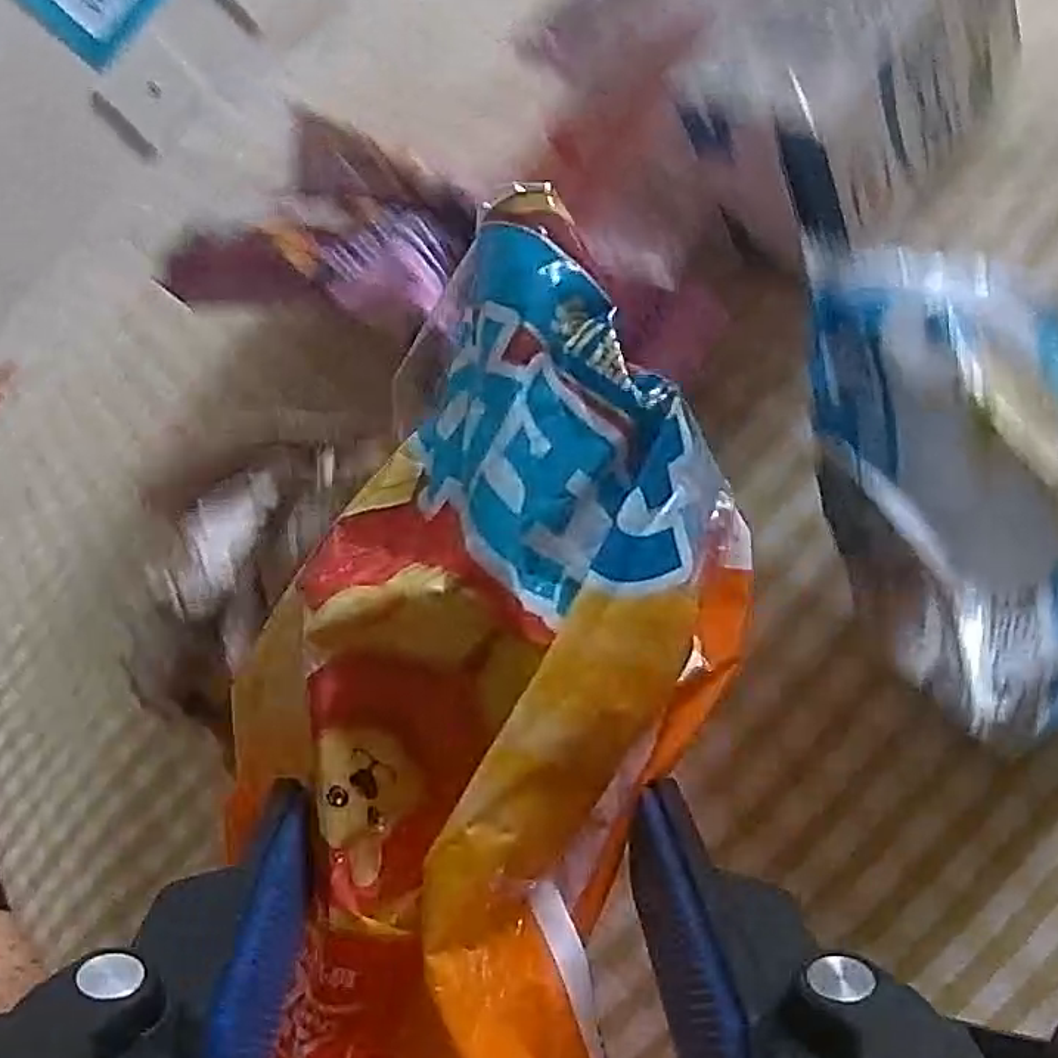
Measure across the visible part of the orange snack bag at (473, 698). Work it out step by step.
Real size ~ 5.9 cm
Edge pixels: (245, 659), (693, 737)
Apparent size = sqrt((693 - 245)**2 + (737 - 659)**2) = 455 px
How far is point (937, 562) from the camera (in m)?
0.13
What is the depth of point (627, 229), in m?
0.19
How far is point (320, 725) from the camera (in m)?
0.11
